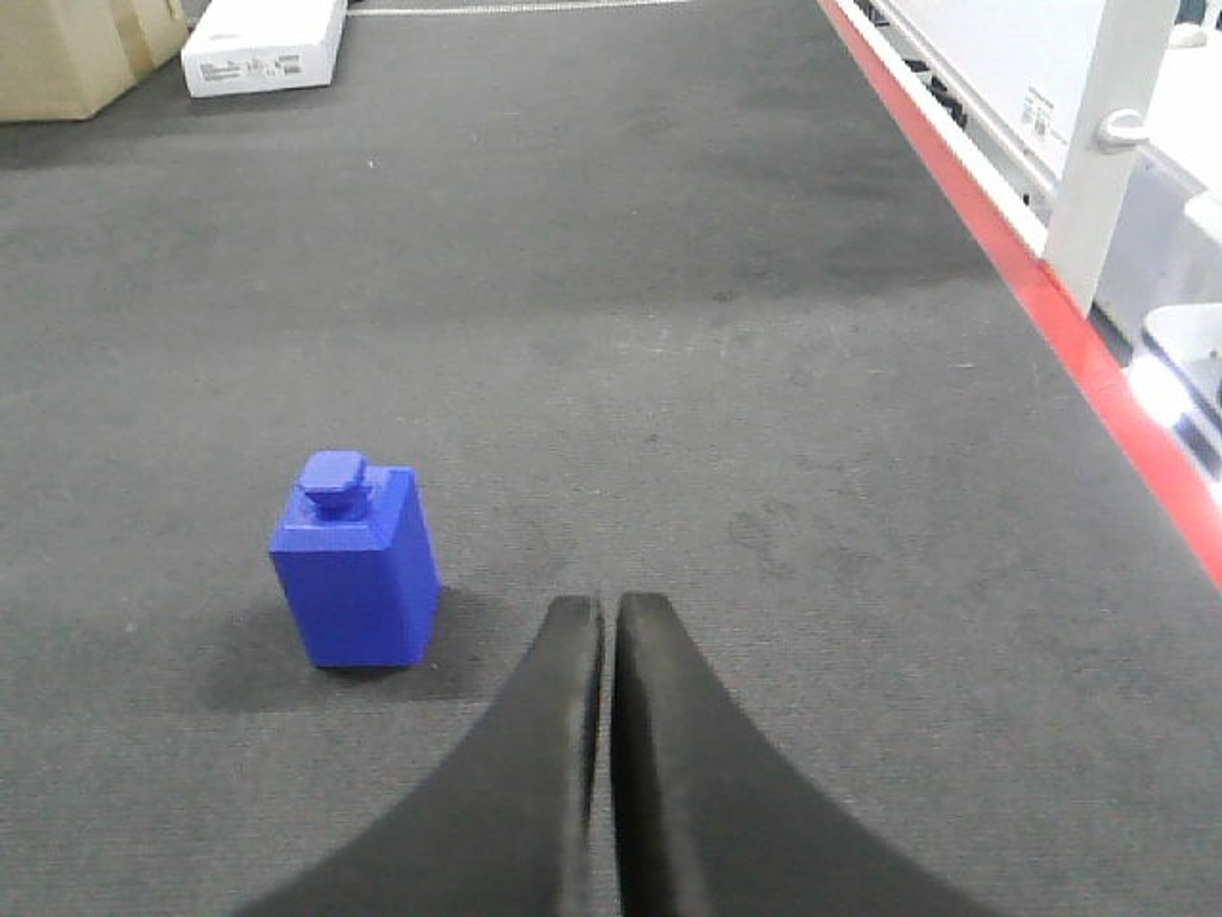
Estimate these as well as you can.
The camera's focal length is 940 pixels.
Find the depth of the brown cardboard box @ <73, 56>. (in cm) 87.8
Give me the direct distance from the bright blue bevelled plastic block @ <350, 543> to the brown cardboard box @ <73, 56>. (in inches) 30.5
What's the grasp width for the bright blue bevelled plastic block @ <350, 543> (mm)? 59
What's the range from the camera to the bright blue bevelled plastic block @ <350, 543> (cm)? 33.8
